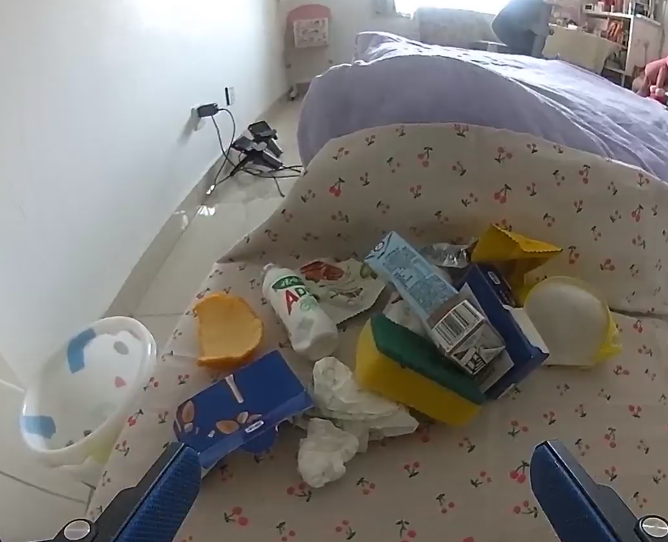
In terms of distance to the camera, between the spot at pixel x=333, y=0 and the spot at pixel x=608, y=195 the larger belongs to the spot at pixel x=333, y=0.
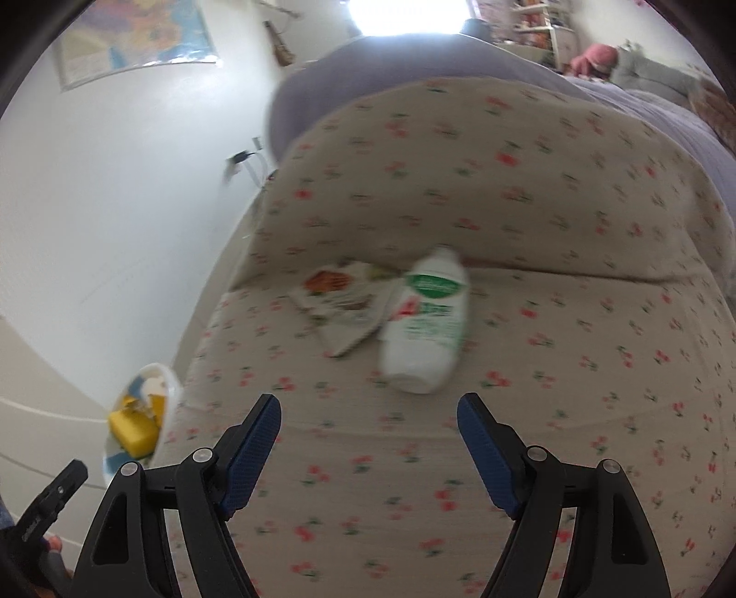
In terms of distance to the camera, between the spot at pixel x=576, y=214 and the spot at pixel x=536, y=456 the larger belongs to the spot at pixel x=576, y=214.
